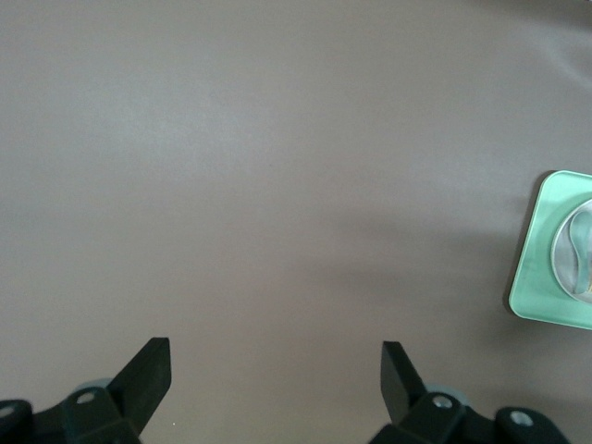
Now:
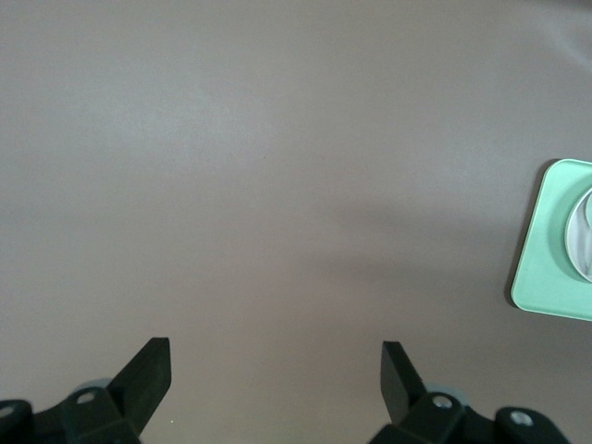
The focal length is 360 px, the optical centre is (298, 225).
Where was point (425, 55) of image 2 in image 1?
[427, 68]
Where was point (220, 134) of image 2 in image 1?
[228, 142]
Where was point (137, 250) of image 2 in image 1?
[144, 253]
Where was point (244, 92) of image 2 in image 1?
[252, 102]
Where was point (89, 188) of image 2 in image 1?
[99, 192]
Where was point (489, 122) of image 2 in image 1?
[488, 134]
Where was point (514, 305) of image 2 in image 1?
[512, 312]
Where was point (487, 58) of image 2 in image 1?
[486, 73]
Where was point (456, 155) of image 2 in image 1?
[456, 166]
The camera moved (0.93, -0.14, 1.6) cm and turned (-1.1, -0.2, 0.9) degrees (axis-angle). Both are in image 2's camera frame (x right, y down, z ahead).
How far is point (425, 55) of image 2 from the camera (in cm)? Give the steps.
In image 1: (427, 68)
Lens distortion: small
Corrected for the turn = (427, 68) rotated by (1.1, 0.2, -0.9) degrees = (427, 57)
Shift in x = 427 − 425 = 2 px, too small to triangulate
Depth by eye ≈ 56.2 cm
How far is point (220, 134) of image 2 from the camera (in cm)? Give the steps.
In image 1: (228, 142)
Lens distortion: small
Corrected for the turn = (228, 142) rotated by (1.1, 0.2, -0.9) degrees = (228, 136)
Shift in x = 228 − 220 = 8 px, too small to triangulate
Depth by eye ≈ 57.6 cm
